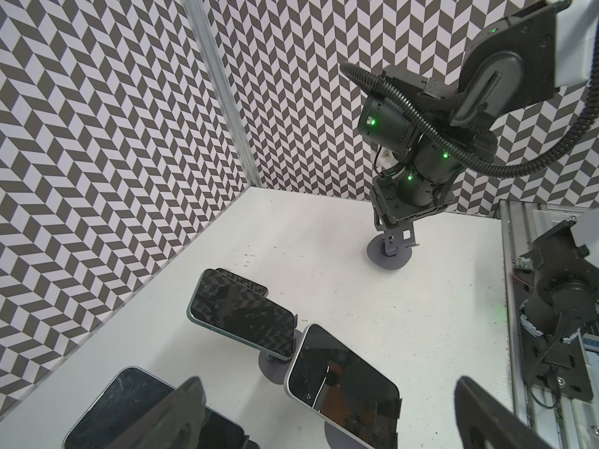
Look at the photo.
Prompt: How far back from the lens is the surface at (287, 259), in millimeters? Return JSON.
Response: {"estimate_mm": 562}

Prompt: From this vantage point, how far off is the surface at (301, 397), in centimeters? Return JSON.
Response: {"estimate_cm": 22.1}

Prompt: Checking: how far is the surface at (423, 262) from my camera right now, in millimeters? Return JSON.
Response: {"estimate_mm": 473}

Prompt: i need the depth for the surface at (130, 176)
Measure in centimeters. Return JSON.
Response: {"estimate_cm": 58.0}

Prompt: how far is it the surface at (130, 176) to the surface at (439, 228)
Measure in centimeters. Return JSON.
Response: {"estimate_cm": 67.5}

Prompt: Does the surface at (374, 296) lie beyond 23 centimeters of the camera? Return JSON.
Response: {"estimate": true}

